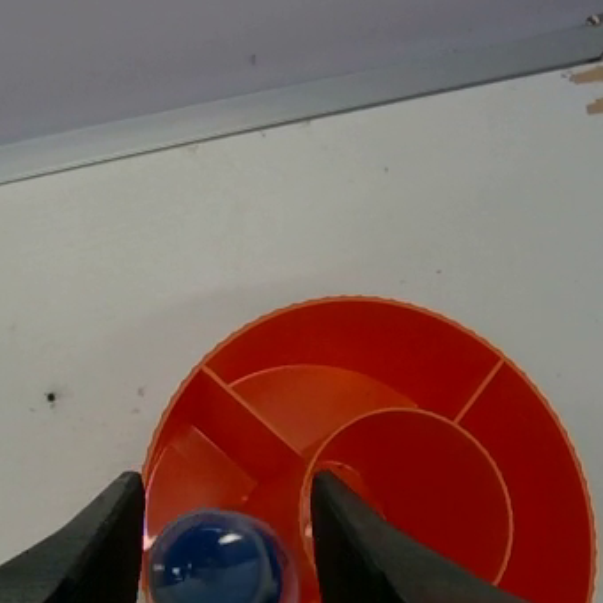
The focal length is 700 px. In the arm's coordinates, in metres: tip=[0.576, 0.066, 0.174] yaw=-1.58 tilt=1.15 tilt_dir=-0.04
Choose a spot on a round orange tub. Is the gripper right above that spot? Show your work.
Round orange tub: at (540, 433)
Where the gripper would land: (206, 531)
Error right in the picture ≈ 0.108 m
Error up in the picture ≈ 0.026 m
Picture right, in the arm's axes = (cos(yaw), sin(yaw)) = (cos(-1.58), sin(-1.58)) = (-0.009, -1.000)
Picture up, in the arm's axes = (-sin(yaw), cos(yaw)) = (1.000, -0.009)
Move = error right · picture right + error up · picture up = 0.108 · (-0.009, -1.000) + 0.026 · (1.000, -0.009) = (0.025, -0.108) m
Target = tip + move = (0.576, 0.066) + (0.025, -0.108) = (0.601, -0.042) m
Distance to move = √(0.025² + (-0.108)²) = 0.111 m
Lined up (within 0.02 m)? 0.111 ≥ 0.02, so no
